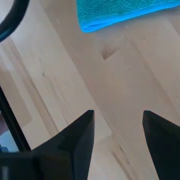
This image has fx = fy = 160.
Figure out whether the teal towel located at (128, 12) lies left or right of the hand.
Right

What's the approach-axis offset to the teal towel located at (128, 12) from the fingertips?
0.120 m

